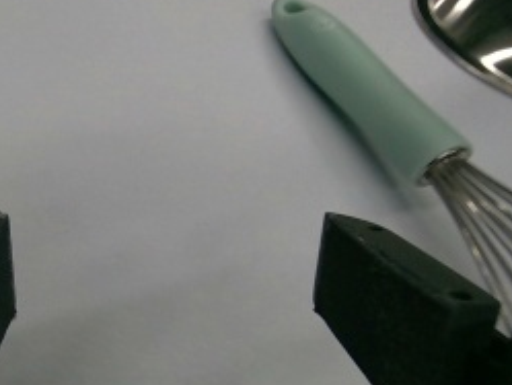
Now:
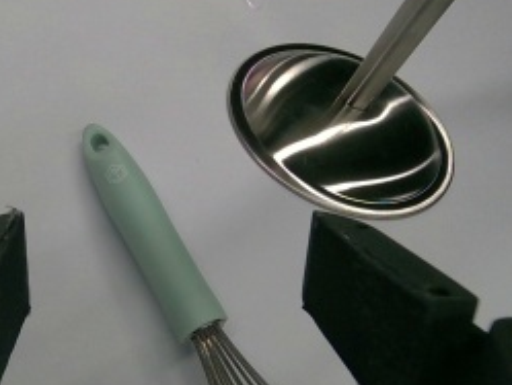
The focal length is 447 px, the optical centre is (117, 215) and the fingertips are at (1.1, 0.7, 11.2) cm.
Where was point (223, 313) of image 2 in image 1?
[464, 142]
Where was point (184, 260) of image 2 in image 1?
[407, 99]
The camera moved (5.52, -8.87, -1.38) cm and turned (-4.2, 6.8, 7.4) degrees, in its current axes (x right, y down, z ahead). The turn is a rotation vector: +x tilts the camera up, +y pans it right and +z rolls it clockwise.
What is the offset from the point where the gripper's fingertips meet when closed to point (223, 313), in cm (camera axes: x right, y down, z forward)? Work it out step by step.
Same point in image 1: (464, 142)
Lens distortion: small
Without the rotation = (464, 142) rotated by (4.2, -6.8, -7.4) degrees = (378, 77)
Shift in y = 77 - 313 = -236 px
Pixels from centre = 77 - 215 = -138 px
Depth = (focal length * move down - pixels from centre * move ahead) / shift = (447 * (-8.87) - (-138) * (-1.38)) / (-236) = (-3964.89 - 190.44) / (-236) = -4155.33 / (-236) = 17.6 cm
Right of the camera = (x - centre x) * depth / focal length = (223 - 117) * 17.6 / 447 = 4.2 cm
Down from the camera = (y - centre y) * depth / focal length = (313 - 215) * 17.6 / 447 = 3.9 cm
From the fingertips = (right, down, depth) - fingertips = (4.2, 3.9, 17.6) - (1.1, 0.7, 11.2) = (3.1, 3.2, 6.4) cm
If I closed now, would that point be between the fingertips? no
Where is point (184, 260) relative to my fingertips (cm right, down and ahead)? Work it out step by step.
Same point in image 1: (407, 99)
Lens distortion: small
Without the rotation = (407, 99) rotated by (4.2, -6.8, -7.4) degrees = (324, 40)
Shift in y = 40 - 260 = -220 px
Pixels from centre = 40 - 215 = -175 px
Depth = (focal length * move down - pixels from centre * move ahead) / shift = (447 * (-8.87) - (-175) * (-1.38)) / (-220) = (-3964.89 - 241.5) / (-220) = -4206.39 / (-220) = 19.1 cm
Right of the camera = (x - centre x) * depth / focal length = (184 - 117) * 19.1 / 447 = 2.9 cm
Down from the camera = (y - centre y) * depth / focal length = (260 - 215) * 19.1 / 447 = 1.9 cm
From the fingertips = (right, down, depth) - fingertips = (2.9, 1.9, 19.1) - (1.1, 0.7, 11.2) = (1.8, 1.2, 7.9) cm
If I closed now, would that point be between the fingertips? no
